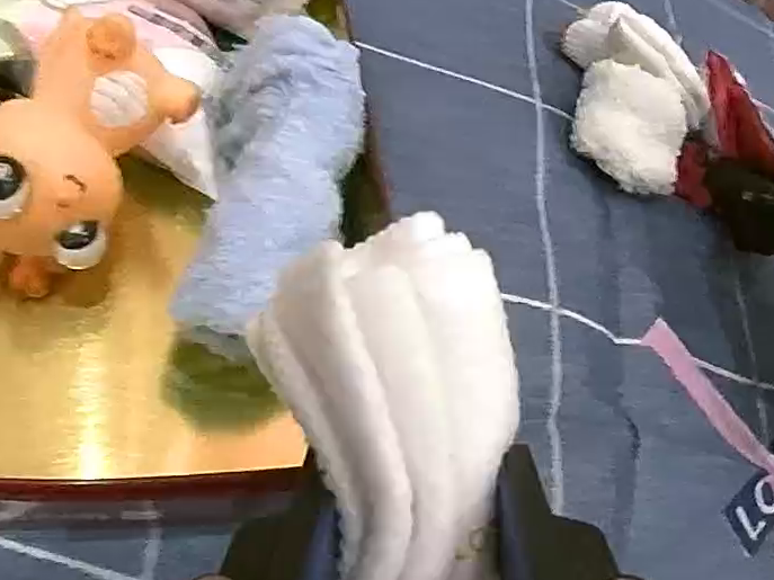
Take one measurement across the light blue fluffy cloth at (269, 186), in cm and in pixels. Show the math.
Real size ≈ 3.8 cm
Edges: (216, 174), (341, 203)
Size in the image = sqrt((341 - 216)^2 + (203 - 174)^2) = 128 px
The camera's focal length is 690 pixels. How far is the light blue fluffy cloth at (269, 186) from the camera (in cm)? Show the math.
Distance from the camera = focal length * real size / size in the image = 690 * 3.8 / 128 = 20.5 cm
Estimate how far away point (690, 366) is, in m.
0.286
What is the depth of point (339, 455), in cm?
11.0
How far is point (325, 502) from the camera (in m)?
0.102
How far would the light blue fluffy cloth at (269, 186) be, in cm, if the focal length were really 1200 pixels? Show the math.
Distance from the camera = focal length * real size / size in the image = 1200 * 3.8 / 128 = 35.6 cm
